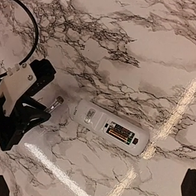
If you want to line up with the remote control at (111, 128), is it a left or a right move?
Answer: Right.
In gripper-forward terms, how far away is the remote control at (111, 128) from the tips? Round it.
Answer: Around 22 cm.
